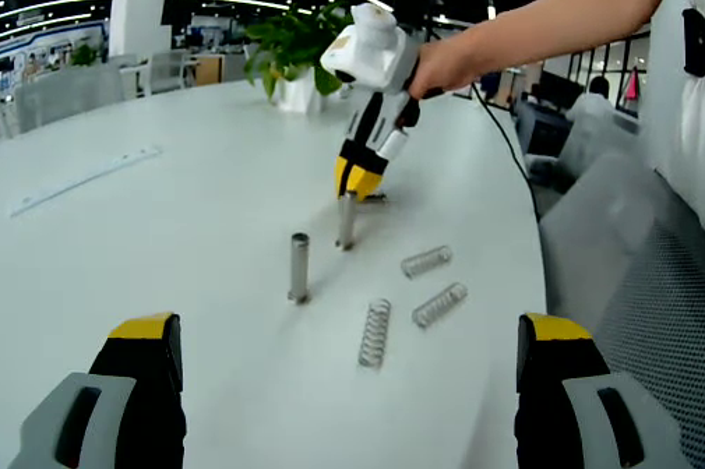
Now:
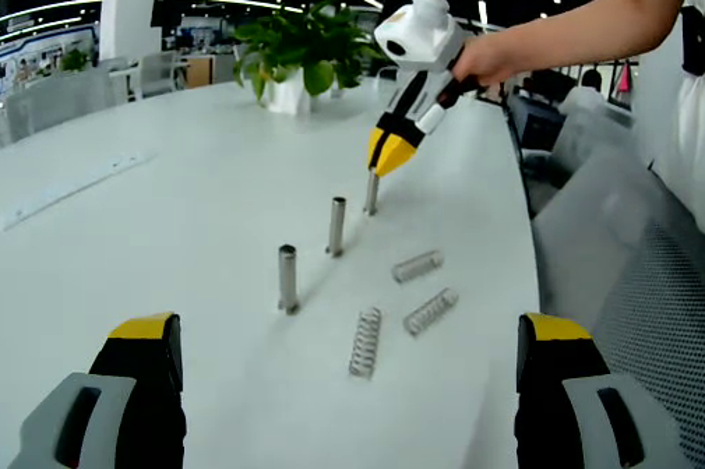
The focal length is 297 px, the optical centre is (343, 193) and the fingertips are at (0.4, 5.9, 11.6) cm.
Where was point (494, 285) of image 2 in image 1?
[502, 282]
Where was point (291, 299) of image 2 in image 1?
[301, 289]
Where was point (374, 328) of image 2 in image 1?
[384, 319]
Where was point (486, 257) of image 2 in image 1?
[493, 255]
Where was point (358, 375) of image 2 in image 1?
[367, 366]
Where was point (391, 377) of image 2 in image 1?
[399, 370]
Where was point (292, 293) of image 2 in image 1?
[303, 284]
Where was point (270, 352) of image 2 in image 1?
[278, 343]
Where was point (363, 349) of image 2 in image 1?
[372, 340]
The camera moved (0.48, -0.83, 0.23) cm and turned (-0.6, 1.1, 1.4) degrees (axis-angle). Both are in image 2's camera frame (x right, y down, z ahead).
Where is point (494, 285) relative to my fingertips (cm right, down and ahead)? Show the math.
In image 1: (502, 282)
Lens distortion: large, but it has little effect on this depth
Corrected for the turn = (502, 282) rotated by (0.6, -1.1, -1.4) degrees = (496, 274)
Disparity in y = 274 − 285 = -11 px
Pixels from centre = 274 − 193 = 81 px
Depth = (focal length × move down − pixels from centre × move ahead) ÷ disparity = (297 × (-0.83) − 81 × 0.23) ÷ (-11) = (-246.51 − 18.63) ÷ (-11) = -265.14 ÷ (-11) = 24.1 cm
Right of the camera ≈ 14.1 cm
Down from the camera ≈ 8.6 cm
From the fingertips = (right, down, depth) − fingertips = (14.1, 8.6, 24.1) − (0.4, 5.9, 11.6) = (13.7, 2.7, 12.5) cm
Between the fingers? no
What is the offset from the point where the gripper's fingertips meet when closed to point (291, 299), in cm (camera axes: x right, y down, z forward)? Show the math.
In image 1: (301, 289)
Lens distortion: too large to triangulate
Depth ≈ 20.1 cm
Right of the camera ≈ -3.7 cm
Down from the camera ≈ 7.6 cm
From the fingertips = (right, down, depth) − fingertips = (-3.7, 7.6, 20.1) − (0.4, 5.9, 11.6) = (-4.1, 1.7, 8.5) cm
Between the fingers? no
